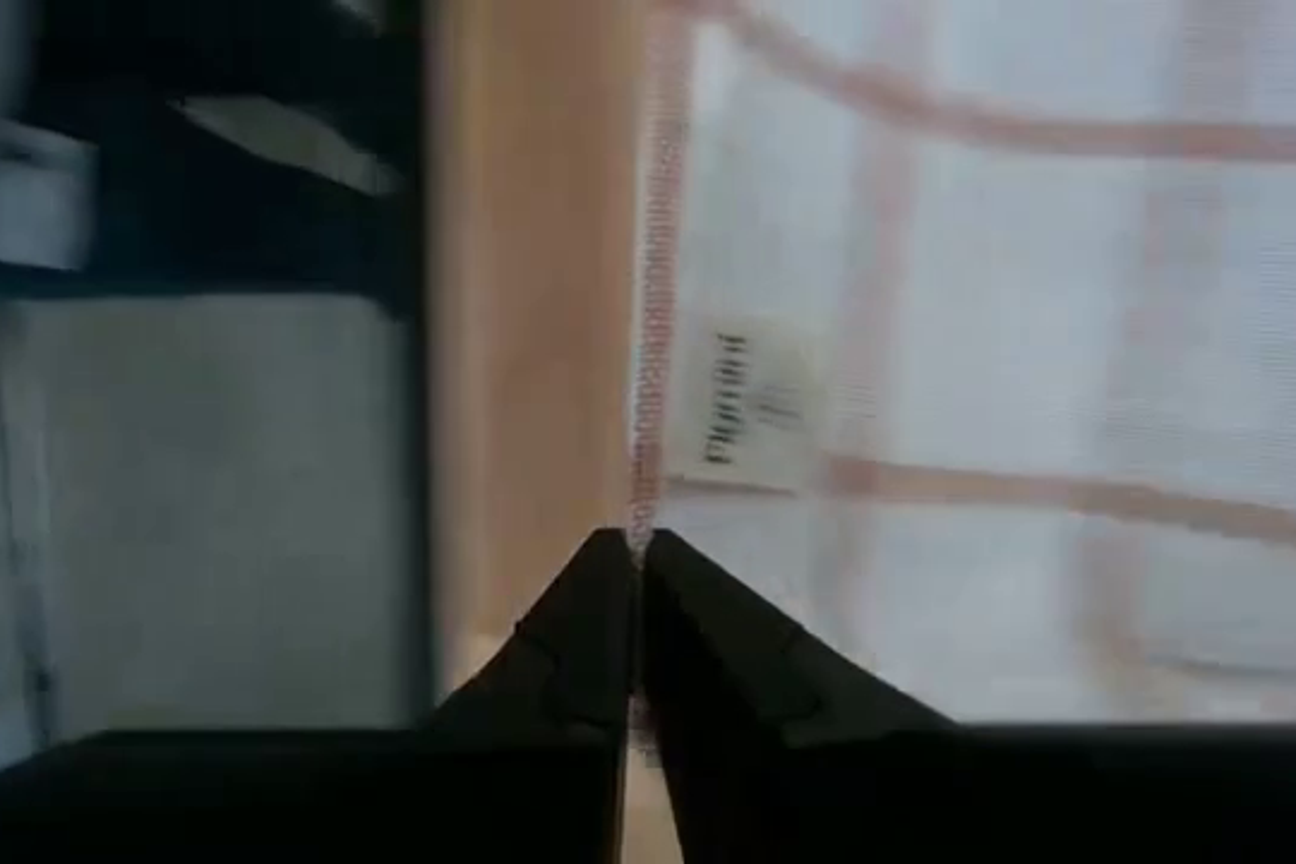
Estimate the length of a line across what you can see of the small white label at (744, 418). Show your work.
Real size ≈ 3.7 cm
Endpoints: (739, 483), (753, 320)
Size in pixels = √((753 − 739)² + (483 − 320)²) = 164 px
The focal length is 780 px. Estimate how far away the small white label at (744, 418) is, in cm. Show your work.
Depth = focal length × real size / size in pixels = 780 × 3.7 / 164 = 17.6 cm
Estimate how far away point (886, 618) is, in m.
0.179
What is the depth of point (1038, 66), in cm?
15.8
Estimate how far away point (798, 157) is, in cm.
16.9
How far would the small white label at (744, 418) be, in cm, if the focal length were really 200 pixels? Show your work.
Depth = focal length × real size / size in pixels = 200 × 3.7 / 164 = 4.5 cm
